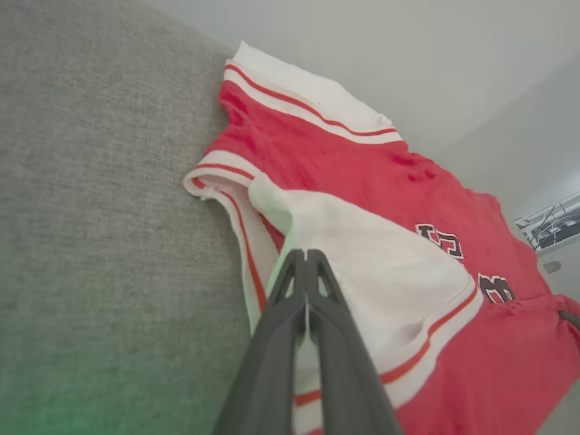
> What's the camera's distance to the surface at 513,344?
Maybe 211 mm.
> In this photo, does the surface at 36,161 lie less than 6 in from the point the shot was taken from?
yes
